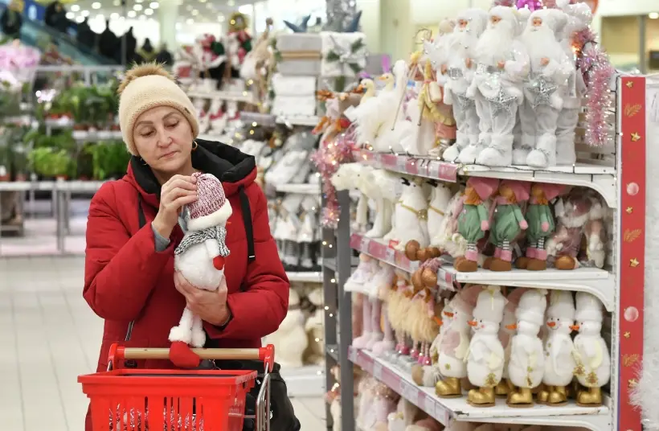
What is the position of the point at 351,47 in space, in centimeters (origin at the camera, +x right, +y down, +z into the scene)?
(12, -94, 625)

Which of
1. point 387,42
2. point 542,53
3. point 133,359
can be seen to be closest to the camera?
point 133,359

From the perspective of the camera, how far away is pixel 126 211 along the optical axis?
8.18ft

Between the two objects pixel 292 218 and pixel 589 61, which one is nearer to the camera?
pixel 589 61

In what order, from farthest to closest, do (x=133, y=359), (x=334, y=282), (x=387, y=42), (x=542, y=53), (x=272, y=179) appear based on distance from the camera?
(x=387, y=42) → (x=272, y=179) → (x=334, y=282) → (x=542, y=53) → (x=133, y=359)

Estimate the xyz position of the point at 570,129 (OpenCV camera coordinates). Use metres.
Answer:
(0.80, -0.28, 3.68)

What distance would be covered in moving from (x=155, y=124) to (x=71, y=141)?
9.77m

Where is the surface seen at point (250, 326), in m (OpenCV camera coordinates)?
(-0.17, 0.24, 2.45)

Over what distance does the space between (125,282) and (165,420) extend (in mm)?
310

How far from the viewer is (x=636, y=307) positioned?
3574 mm

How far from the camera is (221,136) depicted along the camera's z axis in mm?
10625

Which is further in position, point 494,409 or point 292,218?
point 292,218

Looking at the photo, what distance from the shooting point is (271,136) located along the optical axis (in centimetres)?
689

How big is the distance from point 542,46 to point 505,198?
50 centimetres

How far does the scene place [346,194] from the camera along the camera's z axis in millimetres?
4785

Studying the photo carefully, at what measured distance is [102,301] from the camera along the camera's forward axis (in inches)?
93.0

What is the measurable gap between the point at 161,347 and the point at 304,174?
3797mm

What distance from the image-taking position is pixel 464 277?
3535mm

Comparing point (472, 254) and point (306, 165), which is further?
point (306, 165)

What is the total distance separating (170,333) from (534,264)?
1571 mm

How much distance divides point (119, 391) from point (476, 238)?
1.65 metres

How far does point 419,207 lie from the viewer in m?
4.14

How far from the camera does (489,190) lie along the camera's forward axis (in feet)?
11.7
